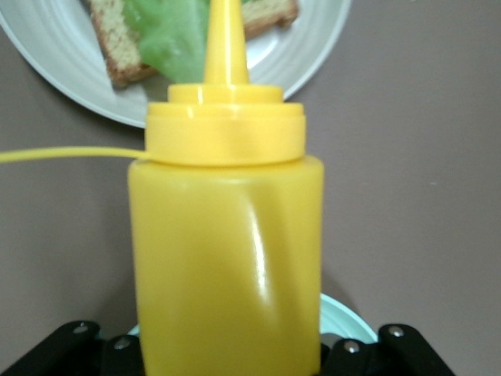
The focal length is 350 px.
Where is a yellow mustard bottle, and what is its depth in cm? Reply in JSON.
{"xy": [227, 187], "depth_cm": 7.5}
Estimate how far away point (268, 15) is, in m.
0.20
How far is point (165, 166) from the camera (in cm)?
8.1
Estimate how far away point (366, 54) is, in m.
0.24
